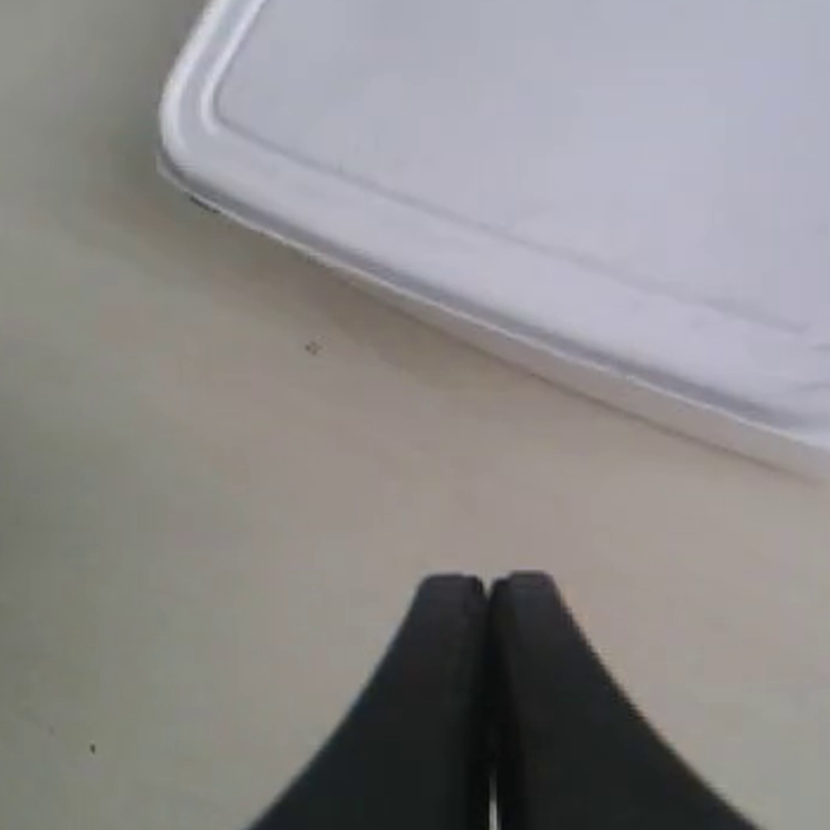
Forward gap along the approach axis between gripper tips and the container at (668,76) (cm)? Leave out the unit.
18.7
Sighting down the gripper, is the container within 2.8 cm of that line? Answer yes or no.
no
